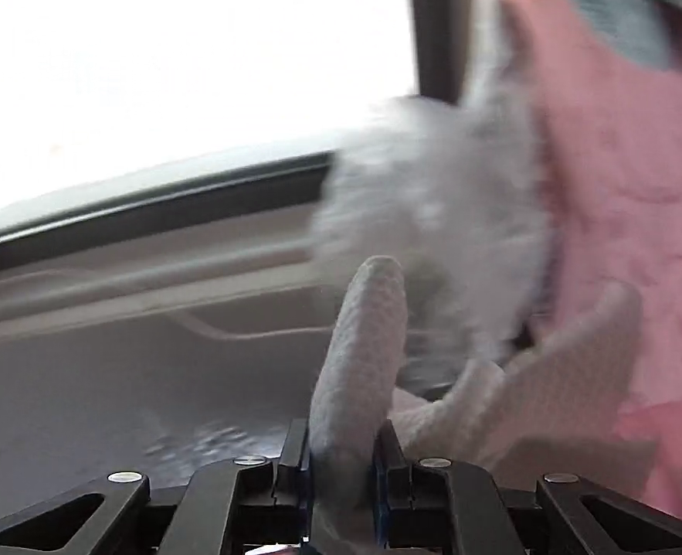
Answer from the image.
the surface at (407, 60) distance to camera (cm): 58
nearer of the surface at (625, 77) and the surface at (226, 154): surface at (625, 77)
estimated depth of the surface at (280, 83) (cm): 59
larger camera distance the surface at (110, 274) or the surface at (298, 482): surface at (110, 274)
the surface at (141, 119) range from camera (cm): 61
